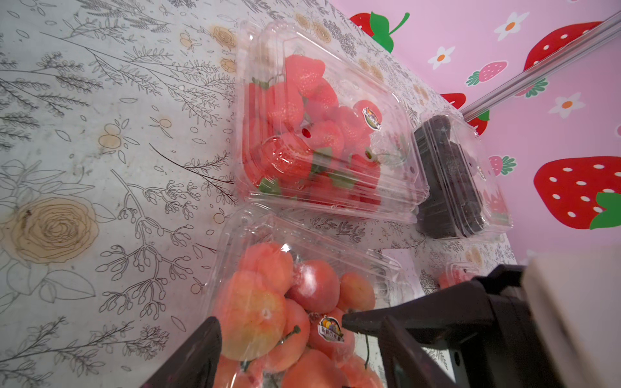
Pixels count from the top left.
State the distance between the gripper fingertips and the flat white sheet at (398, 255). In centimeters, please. about 23.8 cm
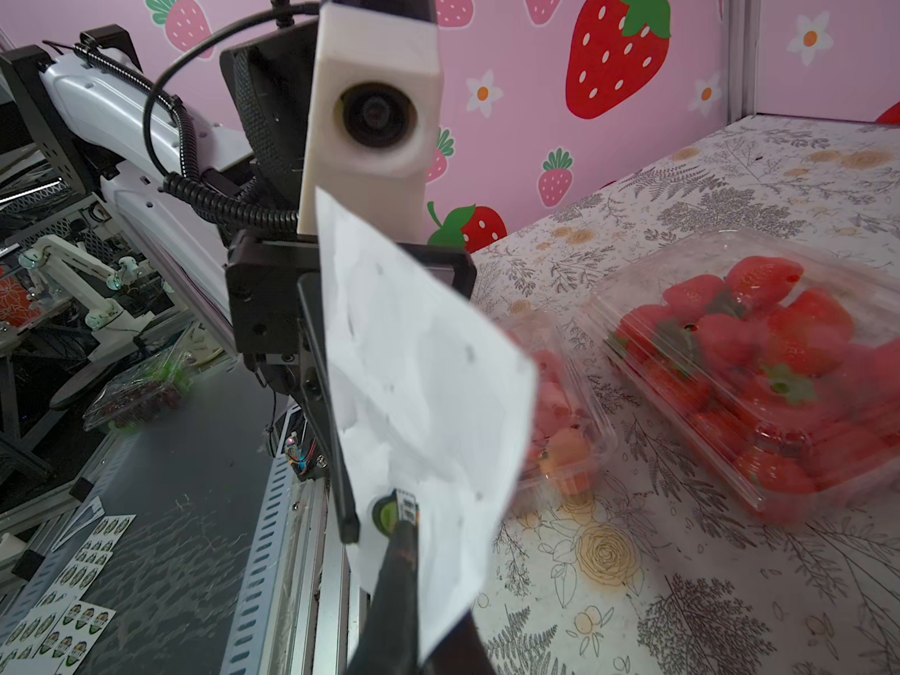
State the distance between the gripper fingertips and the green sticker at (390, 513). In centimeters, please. about 1.6 cm
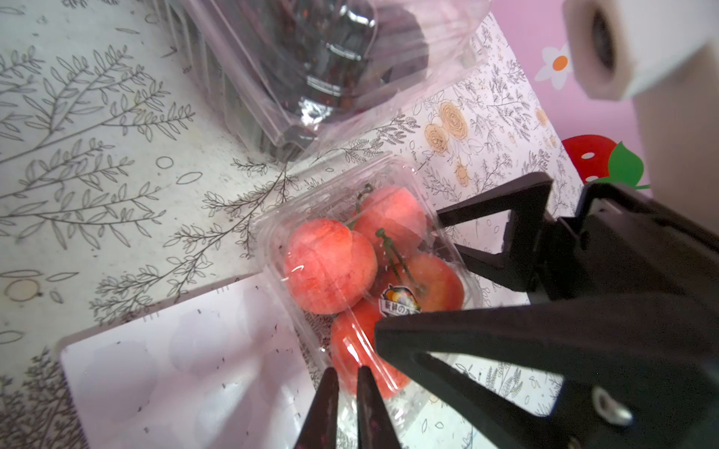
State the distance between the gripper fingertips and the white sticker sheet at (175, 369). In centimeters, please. about 6.6 cm
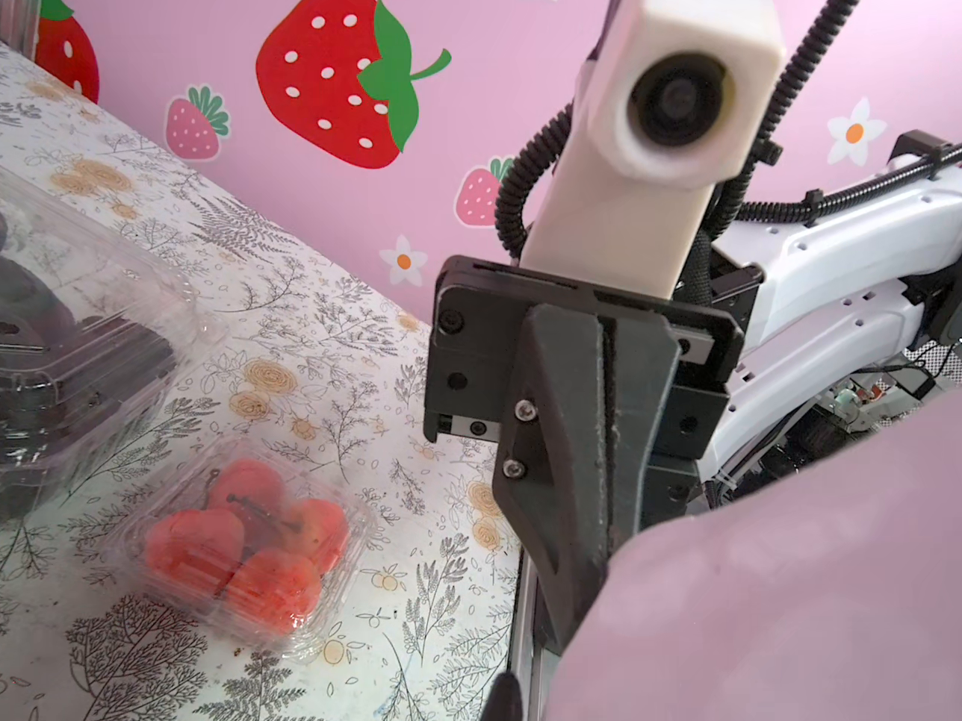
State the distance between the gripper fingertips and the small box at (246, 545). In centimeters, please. about 20.8 cm
